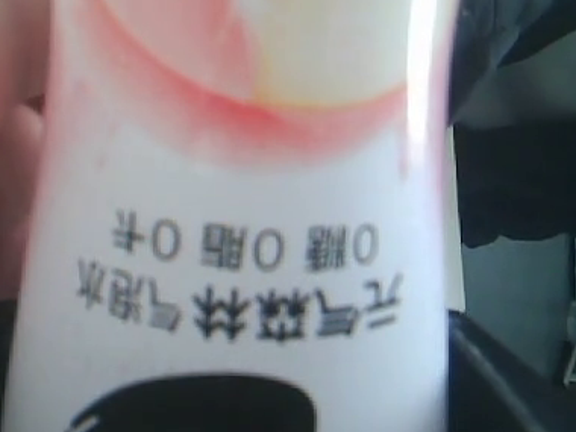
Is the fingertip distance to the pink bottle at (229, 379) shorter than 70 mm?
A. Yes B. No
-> A
